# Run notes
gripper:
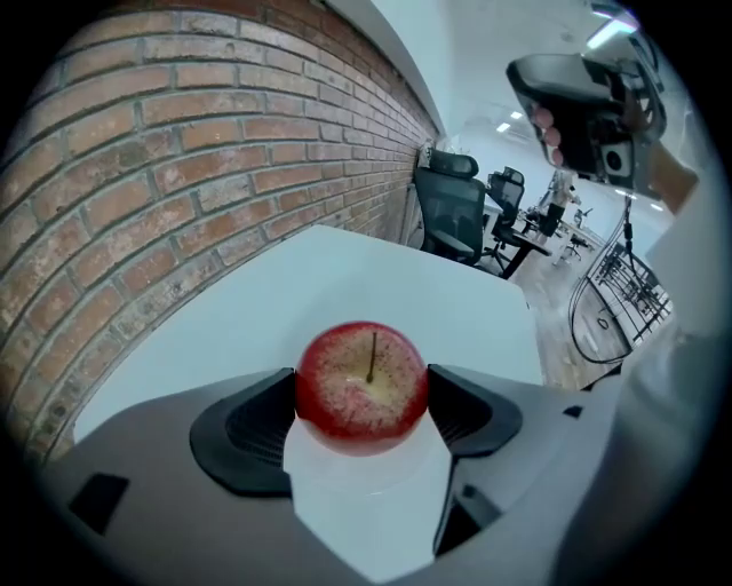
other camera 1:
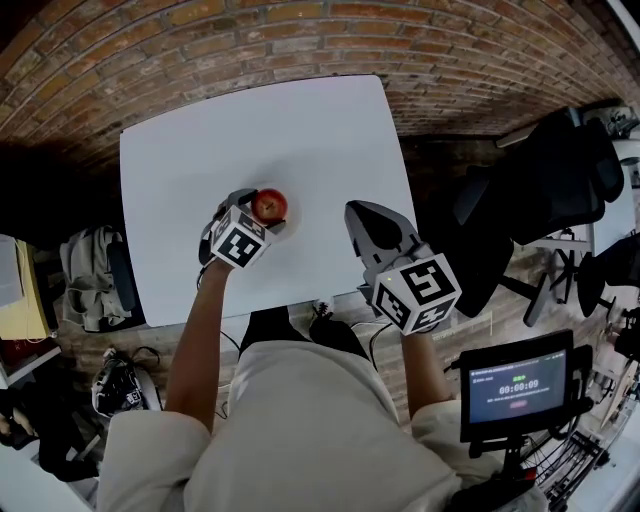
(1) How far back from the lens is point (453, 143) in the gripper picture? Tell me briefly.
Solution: Close to 2.05 m.
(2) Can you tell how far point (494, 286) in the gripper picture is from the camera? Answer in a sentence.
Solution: Its depth is about 0.32 m.
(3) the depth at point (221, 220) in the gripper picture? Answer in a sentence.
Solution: It's about 0.26 m away.
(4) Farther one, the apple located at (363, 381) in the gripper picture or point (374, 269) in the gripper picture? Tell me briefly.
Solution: point (374, 269) in the gripper picture
